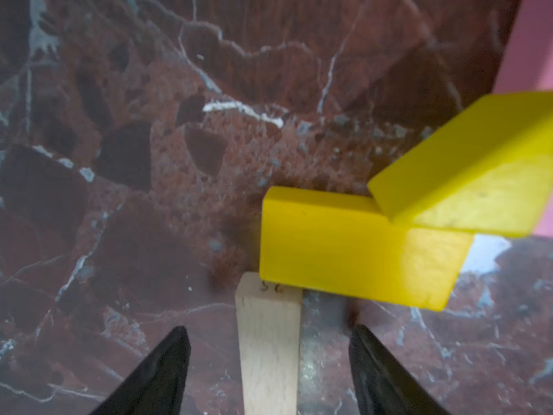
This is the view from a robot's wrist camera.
1. Which way, right or left, should you tell someone standing in front of the camera and facing it to turn so the yellow wedge at 477,161 is straight ahead?
left
2. For someone facing the lens head-on, which arm, left or right, could reach the yellow wedge at 477,161 without crossing their body?
left
